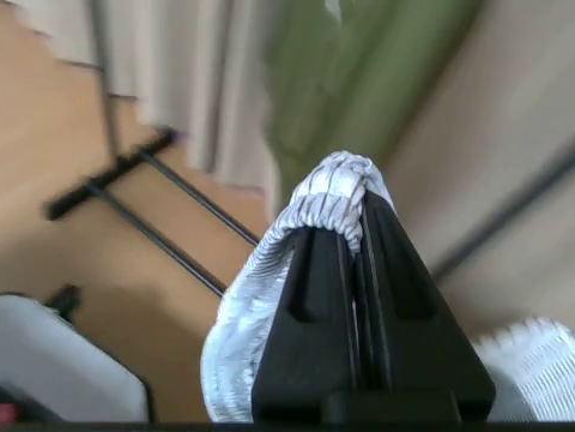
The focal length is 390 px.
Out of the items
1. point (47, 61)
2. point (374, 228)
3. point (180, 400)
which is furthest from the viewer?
point (47, 61)

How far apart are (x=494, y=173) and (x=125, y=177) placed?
0.841 metres

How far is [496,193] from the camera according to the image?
24.22 inches

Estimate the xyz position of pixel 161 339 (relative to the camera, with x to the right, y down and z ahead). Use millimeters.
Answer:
(-259, 255, 817)

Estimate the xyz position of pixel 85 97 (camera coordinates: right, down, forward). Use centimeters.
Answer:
(-55.0, -32.3, 109.6)

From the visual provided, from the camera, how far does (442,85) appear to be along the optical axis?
1.809 ft

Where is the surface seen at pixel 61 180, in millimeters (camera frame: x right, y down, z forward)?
(-536, -84, 959)

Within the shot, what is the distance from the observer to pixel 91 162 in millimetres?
999

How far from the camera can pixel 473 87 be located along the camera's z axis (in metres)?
0.525

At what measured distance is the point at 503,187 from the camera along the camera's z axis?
601 mm

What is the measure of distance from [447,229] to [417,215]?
6.3cm

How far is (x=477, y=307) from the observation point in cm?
74.2

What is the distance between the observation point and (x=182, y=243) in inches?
37.03

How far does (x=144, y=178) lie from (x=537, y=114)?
86.8 centimetres

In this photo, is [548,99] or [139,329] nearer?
[548,99]

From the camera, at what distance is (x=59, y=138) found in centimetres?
101.8

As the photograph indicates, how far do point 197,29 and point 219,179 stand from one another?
0.391 meters

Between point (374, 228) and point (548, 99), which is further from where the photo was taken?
point (548, 99)

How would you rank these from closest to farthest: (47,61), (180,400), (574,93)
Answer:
1. (574,93)
2. (180,400)
3. (47,61)

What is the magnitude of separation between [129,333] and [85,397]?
0.258 meters

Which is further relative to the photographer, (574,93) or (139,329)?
(139,329)

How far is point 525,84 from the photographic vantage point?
47.8cm

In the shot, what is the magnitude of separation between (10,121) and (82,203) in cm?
31.1
